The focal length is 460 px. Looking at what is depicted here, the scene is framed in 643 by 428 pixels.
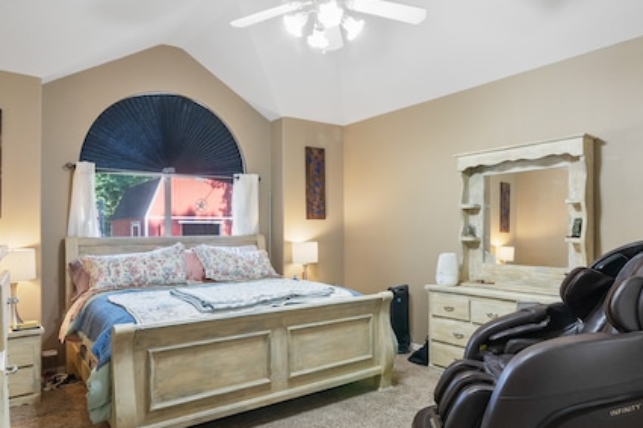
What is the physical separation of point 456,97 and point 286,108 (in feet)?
5.77

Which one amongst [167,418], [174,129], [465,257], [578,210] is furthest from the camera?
[174,129]

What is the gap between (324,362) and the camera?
120 inches

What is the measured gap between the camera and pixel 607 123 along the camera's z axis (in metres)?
3.14

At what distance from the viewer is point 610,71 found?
3127mm

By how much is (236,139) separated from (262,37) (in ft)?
4.00

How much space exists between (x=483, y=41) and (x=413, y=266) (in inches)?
85.6

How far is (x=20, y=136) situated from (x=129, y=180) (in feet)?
3.40

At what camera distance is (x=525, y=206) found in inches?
143

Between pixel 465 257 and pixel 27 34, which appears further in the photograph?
pixel 465 257

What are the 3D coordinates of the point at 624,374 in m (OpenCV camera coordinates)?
(1.20, 0.64, 1.79)

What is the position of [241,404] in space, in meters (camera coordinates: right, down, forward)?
(-0.46, 1.10, 2.70)

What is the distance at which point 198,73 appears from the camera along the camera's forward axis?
15.6 feet

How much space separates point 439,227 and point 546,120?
1347 millimetres

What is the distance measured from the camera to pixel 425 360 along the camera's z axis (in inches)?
156

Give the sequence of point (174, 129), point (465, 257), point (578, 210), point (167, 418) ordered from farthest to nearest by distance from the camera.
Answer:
point (174, 129), point (465, 257), point (578, 210), point (167, 418)

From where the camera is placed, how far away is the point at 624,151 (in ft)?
10.0

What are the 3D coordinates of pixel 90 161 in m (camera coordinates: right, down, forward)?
(-2.09, -0.48, 4.26)

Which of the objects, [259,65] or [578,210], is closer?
[578,210]

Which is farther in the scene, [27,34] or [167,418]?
[27,34]

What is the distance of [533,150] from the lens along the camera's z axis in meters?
3.38

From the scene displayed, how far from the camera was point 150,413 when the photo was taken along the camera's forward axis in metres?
2.43

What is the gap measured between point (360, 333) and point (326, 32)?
200cm
